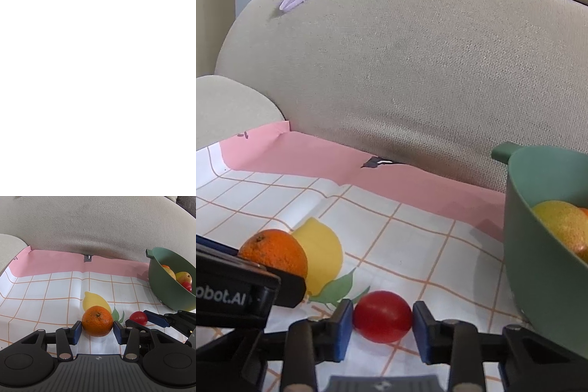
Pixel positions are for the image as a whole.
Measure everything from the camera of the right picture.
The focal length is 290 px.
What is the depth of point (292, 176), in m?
0.281
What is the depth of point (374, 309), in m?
0.131
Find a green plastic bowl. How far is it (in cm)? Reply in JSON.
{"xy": [566, 311], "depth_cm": 11.8}
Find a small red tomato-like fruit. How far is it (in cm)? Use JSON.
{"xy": [382, 317], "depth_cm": 12.9}
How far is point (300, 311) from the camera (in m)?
0.167
